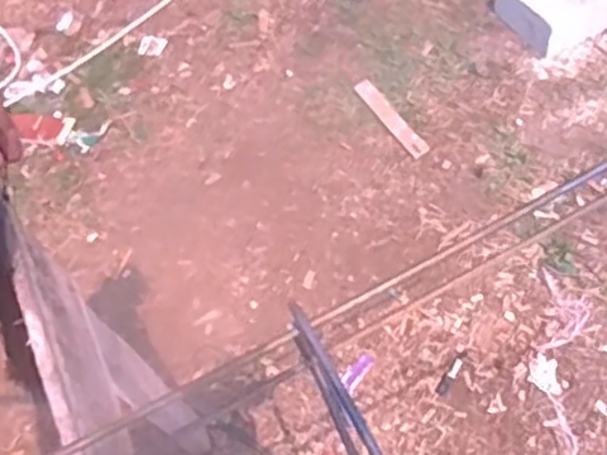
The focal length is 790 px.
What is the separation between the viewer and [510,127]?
1708mm

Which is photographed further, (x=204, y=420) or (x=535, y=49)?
(x=535, y=49)

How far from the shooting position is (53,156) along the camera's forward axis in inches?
72.46

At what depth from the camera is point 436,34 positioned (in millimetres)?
1876

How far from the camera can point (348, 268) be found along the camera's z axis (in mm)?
1568

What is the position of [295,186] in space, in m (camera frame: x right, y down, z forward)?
(-0.016, -0.088, 1.687)

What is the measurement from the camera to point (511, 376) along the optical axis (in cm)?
143.1

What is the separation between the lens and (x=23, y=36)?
2087mm

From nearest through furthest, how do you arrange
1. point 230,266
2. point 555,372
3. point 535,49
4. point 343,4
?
1. point 555,372
2. point 230,266
3. point 535,49
4. point 343,4

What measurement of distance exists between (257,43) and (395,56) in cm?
35.0

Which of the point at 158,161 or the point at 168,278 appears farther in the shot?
the point at 158,161

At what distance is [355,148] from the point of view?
5.673ft

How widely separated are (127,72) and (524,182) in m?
1.00

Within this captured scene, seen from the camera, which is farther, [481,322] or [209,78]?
[209,78]

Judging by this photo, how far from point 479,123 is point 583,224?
0.32m

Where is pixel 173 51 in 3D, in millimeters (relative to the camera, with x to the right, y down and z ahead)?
(-323, -442, 1987)

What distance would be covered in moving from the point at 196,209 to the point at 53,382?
3.675 ft

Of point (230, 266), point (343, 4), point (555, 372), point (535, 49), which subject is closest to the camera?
point (555, 372)

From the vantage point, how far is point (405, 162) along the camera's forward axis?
5.569ft

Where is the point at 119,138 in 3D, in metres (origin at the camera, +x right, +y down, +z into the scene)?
(-0.423, -0.207, 1.845)

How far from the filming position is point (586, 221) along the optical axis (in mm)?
1578

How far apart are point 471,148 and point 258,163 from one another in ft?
1.52

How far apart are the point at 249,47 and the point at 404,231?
67.6 centimetres
